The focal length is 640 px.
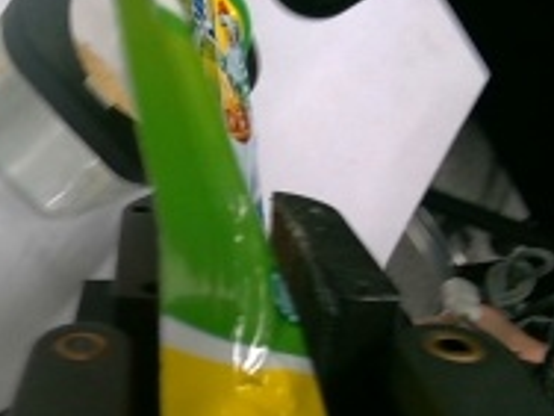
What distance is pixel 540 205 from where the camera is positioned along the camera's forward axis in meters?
1.530

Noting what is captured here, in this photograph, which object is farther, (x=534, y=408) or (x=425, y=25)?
(x=425, y=25)

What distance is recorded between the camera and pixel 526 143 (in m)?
1.452

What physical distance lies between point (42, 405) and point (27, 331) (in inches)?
7.42

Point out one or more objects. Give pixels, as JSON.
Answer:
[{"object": "pouch", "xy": [201, 163]}, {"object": "clear jar", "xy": [30, 131]}]

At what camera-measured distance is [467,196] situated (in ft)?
5.244

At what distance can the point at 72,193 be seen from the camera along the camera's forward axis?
10.03 inches

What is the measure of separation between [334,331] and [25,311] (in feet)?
0.611

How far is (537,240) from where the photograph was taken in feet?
4.841

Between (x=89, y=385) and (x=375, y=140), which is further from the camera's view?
(x=375, y=140)

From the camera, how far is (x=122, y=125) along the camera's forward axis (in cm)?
18.6

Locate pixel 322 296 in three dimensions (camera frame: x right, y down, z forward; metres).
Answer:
(0.005, 0.011, 0.084)

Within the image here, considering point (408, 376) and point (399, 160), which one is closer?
point (408, 376)

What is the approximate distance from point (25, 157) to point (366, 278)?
19.2 cm

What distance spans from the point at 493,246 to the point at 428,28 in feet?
4.049

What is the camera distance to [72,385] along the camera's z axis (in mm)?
66

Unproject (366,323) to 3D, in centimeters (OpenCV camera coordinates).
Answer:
(1.1, 1.4, 8.2)

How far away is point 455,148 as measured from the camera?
62.78 inches
